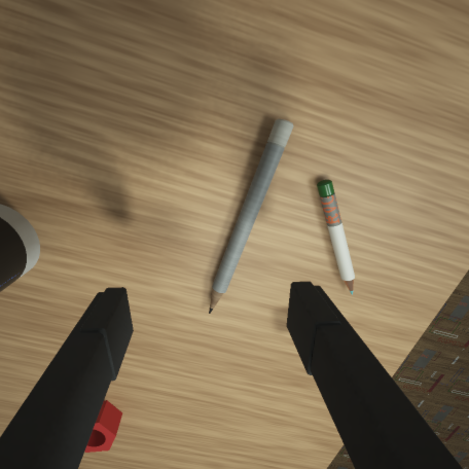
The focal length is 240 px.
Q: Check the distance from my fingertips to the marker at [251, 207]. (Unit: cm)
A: Around 7.5 cm to the marker at [251, 207].
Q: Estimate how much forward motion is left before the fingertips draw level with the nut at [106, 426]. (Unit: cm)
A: Around 4.9 cm to go.
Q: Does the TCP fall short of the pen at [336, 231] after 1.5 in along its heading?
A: yes
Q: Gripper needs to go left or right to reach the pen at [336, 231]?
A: My answer: right.
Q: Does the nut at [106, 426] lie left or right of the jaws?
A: Looks like left.
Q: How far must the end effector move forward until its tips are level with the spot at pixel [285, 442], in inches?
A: 2.6 in more.
